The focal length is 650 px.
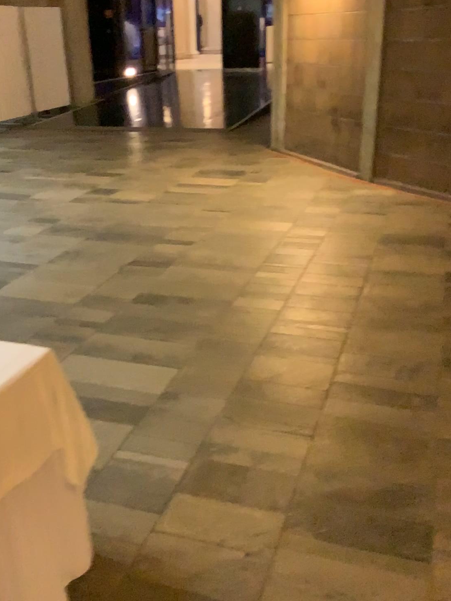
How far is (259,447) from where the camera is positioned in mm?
2533

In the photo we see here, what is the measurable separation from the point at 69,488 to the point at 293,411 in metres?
1.17

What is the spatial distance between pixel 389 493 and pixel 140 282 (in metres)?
2.35

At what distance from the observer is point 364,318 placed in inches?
142

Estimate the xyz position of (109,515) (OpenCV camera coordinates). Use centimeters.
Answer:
(-39, 72, 217)

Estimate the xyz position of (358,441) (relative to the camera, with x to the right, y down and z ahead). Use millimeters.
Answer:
(519, 553, 2566)

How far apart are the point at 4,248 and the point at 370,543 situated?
3665mm

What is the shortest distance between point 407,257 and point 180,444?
8.44 ft

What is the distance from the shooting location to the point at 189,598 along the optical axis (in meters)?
1.86

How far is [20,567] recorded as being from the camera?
1665 mm

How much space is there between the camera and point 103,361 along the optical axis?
10.5ft

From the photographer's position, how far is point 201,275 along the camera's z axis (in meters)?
4.26

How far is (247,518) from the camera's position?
7.11ft

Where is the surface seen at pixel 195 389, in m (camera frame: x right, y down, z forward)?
(-0.14, 0.40, 2.94)

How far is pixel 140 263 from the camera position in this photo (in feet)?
14.7

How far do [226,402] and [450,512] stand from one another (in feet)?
3.38

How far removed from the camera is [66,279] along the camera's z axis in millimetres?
4256

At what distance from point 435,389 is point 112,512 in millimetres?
1541
